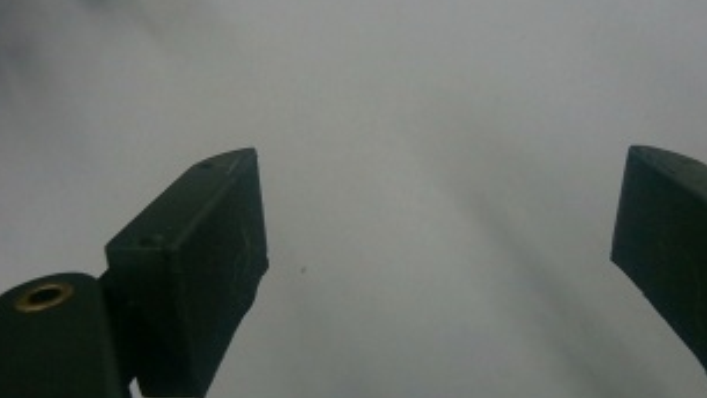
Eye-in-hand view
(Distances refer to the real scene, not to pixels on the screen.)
### Measure how far the point at (643, 40) and the point at (177, 84) are from each other.
19.3 cm

### Which is closer to the camera if you compare the point at (552, 274) and the point at (691, 246)?
the point at (691, 246)

### The point at (643, 40) is how far from the camera?
16.5 cm

### Measure how much further back the point at (177, 84) is relative to the point at (126, 334).
15.9 cm

### How far away from the viewer does the point at (411, 200) sit?
17.5 cm

### What is the distance between the camera and the point at (323, 380)?
16.6 cm

